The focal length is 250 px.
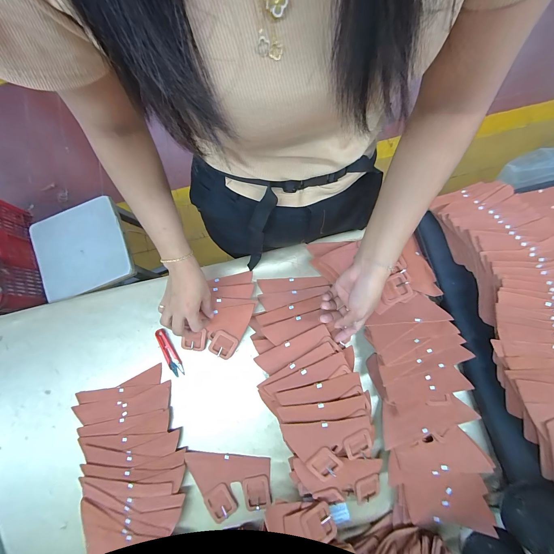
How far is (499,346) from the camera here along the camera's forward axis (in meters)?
0.427

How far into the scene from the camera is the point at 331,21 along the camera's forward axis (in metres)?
0.156

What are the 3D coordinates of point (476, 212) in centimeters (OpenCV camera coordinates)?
(38.2, -12.4, 48.8)

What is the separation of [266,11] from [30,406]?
2.328 ft

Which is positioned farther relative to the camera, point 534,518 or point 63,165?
point 63,165

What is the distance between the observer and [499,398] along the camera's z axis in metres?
0.447

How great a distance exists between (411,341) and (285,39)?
1.488ft

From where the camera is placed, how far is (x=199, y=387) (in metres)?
0.499

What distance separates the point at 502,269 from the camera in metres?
0.425

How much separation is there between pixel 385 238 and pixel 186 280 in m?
0.313

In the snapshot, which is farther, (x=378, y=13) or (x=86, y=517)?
(x=86, y=517)

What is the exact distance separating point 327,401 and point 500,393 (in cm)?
31.1

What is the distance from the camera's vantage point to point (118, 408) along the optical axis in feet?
1.587

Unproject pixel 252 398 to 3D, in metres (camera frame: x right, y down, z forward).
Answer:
(-0.047, 0.236, 0.493)

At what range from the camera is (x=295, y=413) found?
415 mm

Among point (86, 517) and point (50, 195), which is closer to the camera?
point (86, 517)

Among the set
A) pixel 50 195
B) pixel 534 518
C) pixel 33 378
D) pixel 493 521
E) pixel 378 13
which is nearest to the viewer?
pixel 378 13

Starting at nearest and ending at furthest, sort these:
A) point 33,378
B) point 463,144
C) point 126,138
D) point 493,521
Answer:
1. point 463,144
2. point 126,138
3. point 493,521
4. point 33,378

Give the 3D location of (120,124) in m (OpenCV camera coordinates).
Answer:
(-0.192, -0.187, 0.311)

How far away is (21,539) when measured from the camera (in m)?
0.444

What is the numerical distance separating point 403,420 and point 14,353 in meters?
0.766

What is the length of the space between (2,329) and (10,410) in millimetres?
165

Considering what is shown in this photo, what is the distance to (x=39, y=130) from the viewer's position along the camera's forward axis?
4.754 feet
